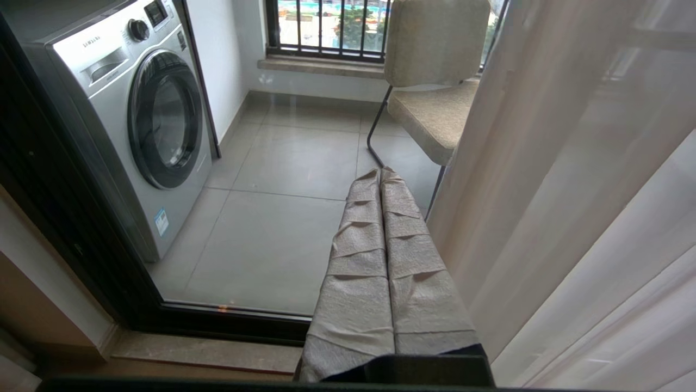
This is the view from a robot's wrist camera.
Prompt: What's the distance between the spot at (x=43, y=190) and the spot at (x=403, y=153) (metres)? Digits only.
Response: 1.50

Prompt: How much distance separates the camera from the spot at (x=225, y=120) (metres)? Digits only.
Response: 1.78

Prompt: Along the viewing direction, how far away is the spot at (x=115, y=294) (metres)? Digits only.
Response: 1.06

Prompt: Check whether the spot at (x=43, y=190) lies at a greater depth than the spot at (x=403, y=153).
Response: No

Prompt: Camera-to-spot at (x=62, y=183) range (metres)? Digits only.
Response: 0.78

